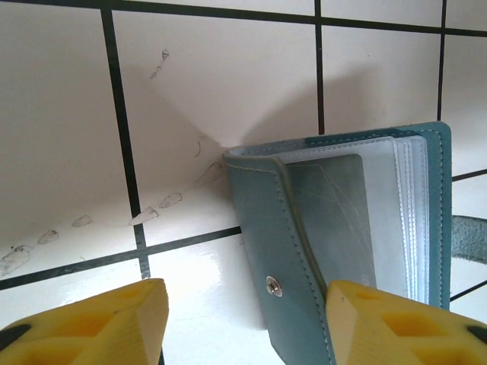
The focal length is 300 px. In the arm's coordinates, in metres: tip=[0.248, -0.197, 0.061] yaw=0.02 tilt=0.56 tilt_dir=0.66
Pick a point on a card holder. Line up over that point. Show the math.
Card holder: pixel (281, 252)
Where the gripper would land: (194, 242)
Offset right in the picture ≈ 0.016 m
Offset up in the picture ≈ 0.010 m (measured parallel to the ground, though from here the point appears below the landing spot)
Picture right, in the arm's axes = (cos(yaw), sin(yaw)) = (cos(0.02), sin(0.02)) = (1.000, 0.020)
Picture up, in the arm's axes = (-sin(yaw), cos(yaw)) = (-0.020, 1.000)
Move = offset right × picture right + offset up × picture up = 0.016 × (1.000, 0.020) + 0.010 × (-0.020, 1.000) = (0.016, 0.010) m
New position = tip + move = (0.248, -0.197) + (0.016, 0.010) = (0.264, -0.187) m
Distance to move = √(0.016² + 0.010²) = 0.019 m
Lined up already (within 0.02 m)? 0.019 < 0.02, so yes
